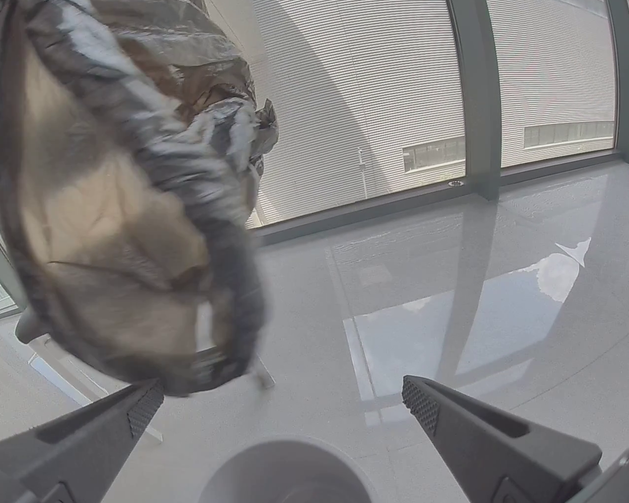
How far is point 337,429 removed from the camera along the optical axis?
45.0 cm

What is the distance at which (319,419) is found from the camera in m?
0.475

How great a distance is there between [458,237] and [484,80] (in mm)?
619

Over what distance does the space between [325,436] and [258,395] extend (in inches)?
7.53

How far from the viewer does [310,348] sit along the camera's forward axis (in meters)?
0.635

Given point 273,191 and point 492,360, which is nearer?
point 492,360

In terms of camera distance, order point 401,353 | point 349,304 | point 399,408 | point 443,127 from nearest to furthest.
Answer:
point 399,408 → point 401,353 → point 349,304 → point 443,127

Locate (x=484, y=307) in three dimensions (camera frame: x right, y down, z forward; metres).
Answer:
(0.448, 0.142, 0.602)

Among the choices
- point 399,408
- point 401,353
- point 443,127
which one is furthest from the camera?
point 443,127

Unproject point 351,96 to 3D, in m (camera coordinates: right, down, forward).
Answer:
(0.153, -0.590, 0.890)

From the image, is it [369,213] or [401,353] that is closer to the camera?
[401,353]

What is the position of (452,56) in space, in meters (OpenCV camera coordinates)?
(0.587, -0.786, 0.831)

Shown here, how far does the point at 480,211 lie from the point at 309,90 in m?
0.821

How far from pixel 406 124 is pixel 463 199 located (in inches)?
16.34

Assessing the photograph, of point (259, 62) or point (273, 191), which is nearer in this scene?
point (259, 62)

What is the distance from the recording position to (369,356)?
57.9 cm

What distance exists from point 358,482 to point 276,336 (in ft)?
1.663

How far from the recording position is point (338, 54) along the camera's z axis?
2.647 ft

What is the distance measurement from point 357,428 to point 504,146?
4.287ft

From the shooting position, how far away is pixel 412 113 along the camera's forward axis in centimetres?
94.4

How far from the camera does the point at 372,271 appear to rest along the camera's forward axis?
32.53 inches

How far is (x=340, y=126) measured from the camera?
3.097ft

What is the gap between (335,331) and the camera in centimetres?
66.4
